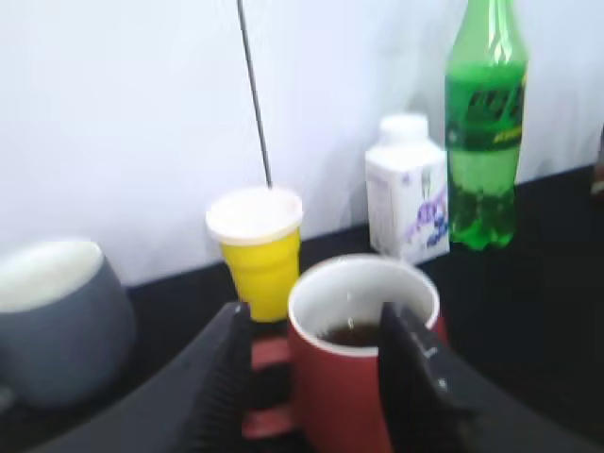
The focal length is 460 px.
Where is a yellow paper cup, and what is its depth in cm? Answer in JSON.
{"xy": [255, 222], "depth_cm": 37.5}
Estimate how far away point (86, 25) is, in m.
0.34
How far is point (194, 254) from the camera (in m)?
0.44
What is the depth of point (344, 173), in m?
0.45
